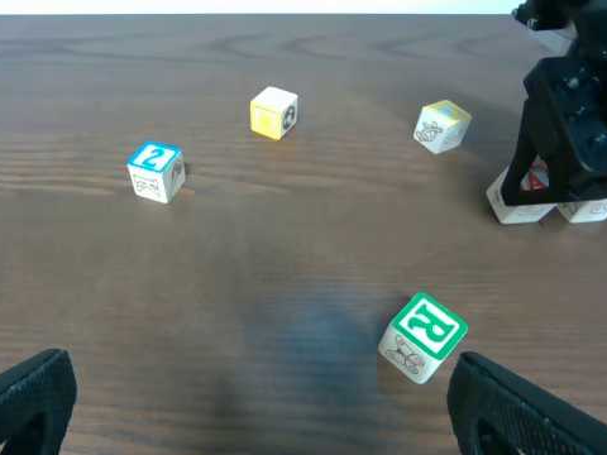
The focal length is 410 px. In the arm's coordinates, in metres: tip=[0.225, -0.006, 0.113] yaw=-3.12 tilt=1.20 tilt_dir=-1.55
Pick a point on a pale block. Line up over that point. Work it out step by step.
Pale block: at (156, 163)
Where the gripper would land: below the image
Offset right in the image ≈ -0.071 m
Offset up in the image ≈ 0.188 m
Image right, in the arm's axes = (cos(yaw), sin(yaw)) = (cos(-3.12), sin(-3.12)) = (-1.000, -0.022)
Image up, in the arm's axes = (-sin(yaw), cos(yaw)) = (0.022, -1.000)
Move = offset right × image right + offset up × image up = -0.071 × (-1.000, -0.022) + 0.188 × (0.022, -1.000) = (0.075, -0.186) m
New position = tip + move = (0.225, -0.006) + (0.075, -0.186) = (0.300, -0.192) m
Distance to move = √(0.075² + (-0.186)²) = 0.201 m
Lined up before moving (within 0.02 m)? 0.201 ≥ 0.02, so no
